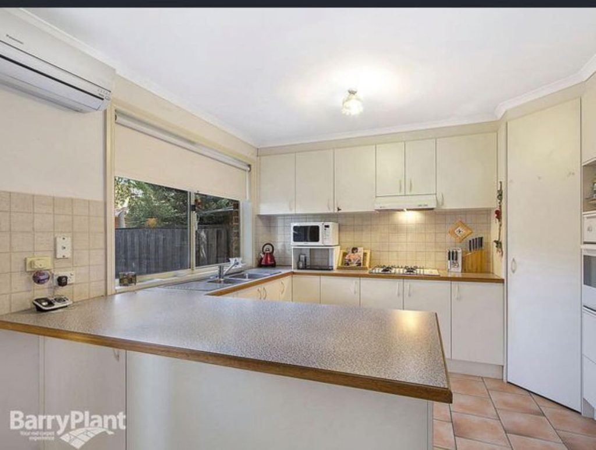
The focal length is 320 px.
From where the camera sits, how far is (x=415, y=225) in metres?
3.41

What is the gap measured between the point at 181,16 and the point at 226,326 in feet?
4.80

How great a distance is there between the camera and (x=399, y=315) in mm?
1480

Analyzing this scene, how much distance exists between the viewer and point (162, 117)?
2365 mm

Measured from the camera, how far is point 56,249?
1711 mm

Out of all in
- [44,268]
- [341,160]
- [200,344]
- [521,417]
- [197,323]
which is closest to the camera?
[200,344]

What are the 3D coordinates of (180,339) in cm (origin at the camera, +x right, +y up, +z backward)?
(-43, -42, -117)

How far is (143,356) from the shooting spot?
4.29 ft

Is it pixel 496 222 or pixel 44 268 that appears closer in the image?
pixel 44 268

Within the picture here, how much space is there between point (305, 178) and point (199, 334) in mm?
2551

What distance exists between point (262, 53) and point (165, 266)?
180 cm

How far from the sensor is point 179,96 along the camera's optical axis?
2449mm

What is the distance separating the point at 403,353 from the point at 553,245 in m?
1.99

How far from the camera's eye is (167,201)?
2705 millimetres

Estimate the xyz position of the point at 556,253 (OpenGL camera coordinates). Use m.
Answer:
(1.85, -0.21, -2.31)

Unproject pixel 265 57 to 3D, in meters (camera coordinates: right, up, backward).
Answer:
(-0.19, 0.99, -1.91)

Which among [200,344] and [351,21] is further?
[351,21]

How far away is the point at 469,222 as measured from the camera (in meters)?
3.24

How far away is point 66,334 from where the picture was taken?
1283 mm

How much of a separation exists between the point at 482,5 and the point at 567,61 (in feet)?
5.76

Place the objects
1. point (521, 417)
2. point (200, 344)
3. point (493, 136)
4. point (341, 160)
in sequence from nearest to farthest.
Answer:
point (200, 344), point (521, 417), point (493, 136), point (341, 160)

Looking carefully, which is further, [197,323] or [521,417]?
[521,417]

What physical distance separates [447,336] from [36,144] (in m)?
3.24
